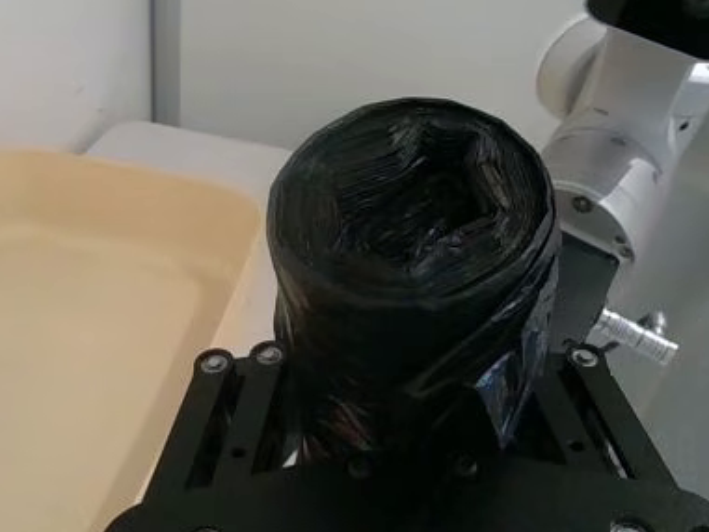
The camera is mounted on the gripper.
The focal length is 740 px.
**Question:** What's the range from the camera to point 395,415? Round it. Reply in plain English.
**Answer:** Point 395,415 sits 5 in from the camera.

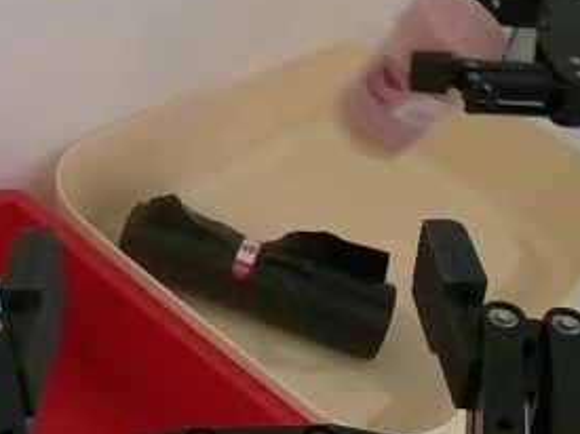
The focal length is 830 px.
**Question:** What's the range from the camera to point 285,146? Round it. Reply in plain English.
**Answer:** Point 285,146 sits 27 in from the camera.

